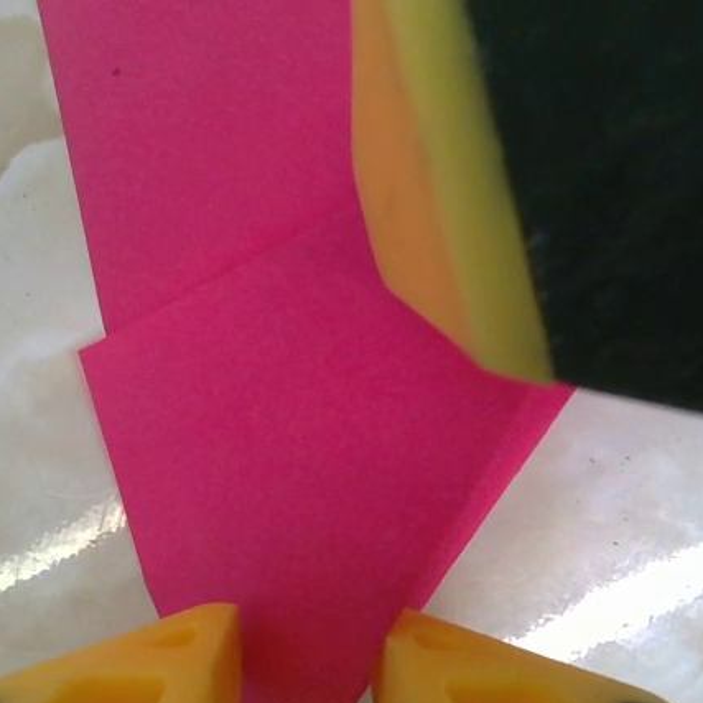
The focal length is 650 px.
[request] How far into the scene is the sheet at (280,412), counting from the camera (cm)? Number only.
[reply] 10.1
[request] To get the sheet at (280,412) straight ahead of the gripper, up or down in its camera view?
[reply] up
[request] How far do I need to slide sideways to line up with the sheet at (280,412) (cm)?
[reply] left by 0.4
